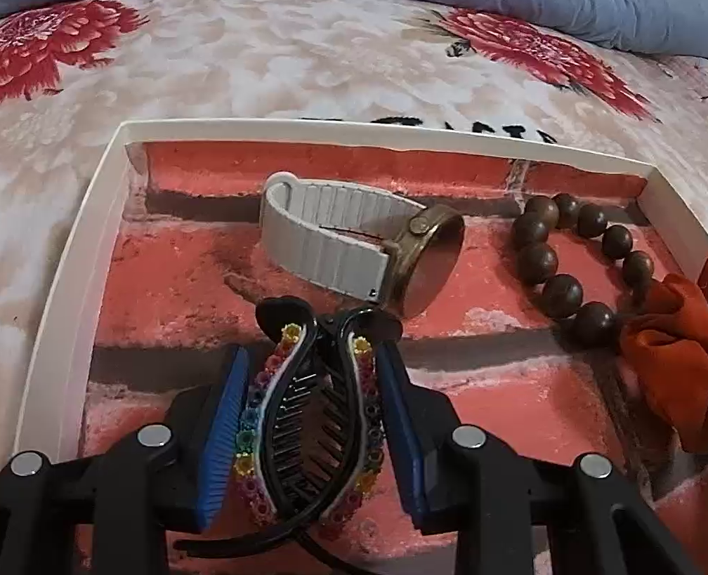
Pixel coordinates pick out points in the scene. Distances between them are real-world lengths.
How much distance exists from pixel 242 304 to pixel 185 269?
2.9 cm

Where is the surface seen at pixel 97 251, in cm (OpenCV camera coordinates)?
(-9.5, -1.2, 14.1)

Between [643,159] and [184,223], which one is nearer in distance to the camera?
[184,223]

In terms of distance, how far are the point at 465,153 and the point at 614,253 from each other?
10.2cm

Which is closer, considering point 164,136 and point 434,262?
point 434,262

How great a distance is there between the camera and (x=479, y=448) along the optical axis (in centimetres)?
7.6

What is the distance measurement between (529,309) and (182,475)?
0.520 ft

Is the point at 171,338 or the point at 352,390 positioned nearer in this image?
the point at 352,390

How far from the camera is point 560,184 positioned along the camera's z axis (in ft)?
0.782

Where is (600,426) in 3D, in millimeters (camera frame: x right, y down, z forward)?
(101, 58, 151)

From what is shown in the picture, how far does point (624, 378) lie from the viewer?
168 millimetres

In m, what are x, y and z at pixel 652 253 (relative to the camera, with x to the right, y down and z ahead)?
(0.194, -0.017, 0.231)

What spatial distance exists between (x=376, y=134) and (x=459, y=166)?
5.0 cm

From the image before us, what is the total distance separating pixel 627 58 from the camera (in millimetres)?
556

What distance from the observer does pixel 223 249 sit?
6.75 inches

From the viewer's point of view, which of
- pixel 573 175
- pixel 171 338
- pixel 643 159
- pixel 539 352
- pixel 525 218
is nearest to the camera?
pixel 171 338

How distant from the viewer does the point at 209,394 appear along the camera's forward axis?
0.090m

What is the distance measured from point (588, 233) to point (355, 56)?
225 mm

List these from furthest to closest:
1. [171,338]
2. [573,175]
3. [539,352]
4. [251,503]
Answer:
[573,175], [539,352], [171,338], [251,503]

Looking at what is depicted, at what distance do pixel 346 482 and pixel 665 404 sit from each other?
12.7 centimetres

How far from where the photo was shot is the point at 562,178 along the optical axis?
0.236 metres

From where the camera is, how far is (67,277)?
116mm

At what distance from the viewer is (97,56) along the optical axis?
0.907 ft
